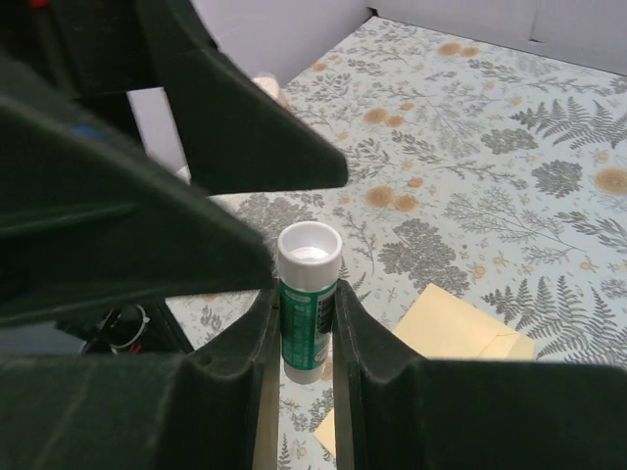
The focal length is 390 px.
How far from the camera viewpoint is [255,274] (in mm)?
88

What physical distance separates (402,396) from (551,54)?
777 millimetres

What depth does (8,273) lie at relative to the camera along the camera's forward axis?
9.9cm

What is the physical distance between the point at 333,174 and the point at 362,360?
0.309 feet

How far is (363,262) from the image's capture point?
510mm

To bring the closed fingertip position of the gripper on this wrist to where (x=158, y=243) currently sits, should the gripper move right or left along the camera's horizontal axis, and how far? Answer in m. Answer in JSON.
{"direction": "left", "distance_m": 0.034}

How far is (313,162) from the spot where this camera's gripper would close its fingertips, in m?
0.050

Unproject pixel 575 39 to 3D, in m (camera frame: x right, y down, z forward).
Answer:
(0.404, -0.309, 0.588)

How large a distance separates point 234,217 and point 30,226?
4.8 cm

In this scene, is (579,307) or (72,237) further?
(579,307)

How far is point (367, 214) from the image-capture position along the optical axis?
55.2 cm

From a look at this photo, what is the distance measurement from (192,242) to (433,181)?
20.06 inches

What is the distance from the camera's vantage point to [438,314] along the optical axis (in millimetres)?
441

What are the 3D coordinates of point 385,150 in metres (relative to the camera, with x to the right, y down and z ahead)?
(0.114, -0.141, 0.611)

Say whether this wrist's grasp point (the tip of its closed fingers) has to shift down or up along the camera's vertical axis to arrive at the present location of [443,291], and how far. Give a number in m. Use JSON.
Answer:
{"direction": "down", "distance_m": 0.042}

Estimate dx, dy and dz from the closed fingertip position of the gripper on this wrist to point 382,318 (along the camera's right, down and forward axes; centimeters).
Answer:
(8.3, 7.6, 31.0)

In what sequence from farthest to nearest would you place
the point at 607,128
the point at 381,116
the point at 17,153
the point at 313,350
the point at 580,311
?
the point at 381,116 > the point at 607,128 > the point at 580,311 > the point at 313,350 > the point at 17,153

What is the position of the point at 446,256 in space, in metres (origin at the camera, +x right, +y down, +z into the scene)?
(0.165, 0.021, 0.478)

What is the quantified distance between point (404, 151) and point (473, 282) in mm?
244

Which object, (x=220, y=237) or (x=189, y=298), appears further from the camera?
(x=189, y=298)

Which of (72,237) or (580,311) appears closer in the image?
(72,237)

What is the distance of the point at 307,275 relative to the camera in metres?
0.113

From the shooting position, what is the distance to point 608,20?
0.539 m

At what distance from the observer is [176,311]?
562mm

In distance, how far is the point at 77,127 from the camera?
79 millimetres

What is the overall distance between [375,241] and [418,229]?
0.059 metres

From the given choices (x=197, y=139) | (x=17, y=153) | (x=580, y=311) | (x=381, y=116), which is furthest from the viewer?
(x=381, y=116)
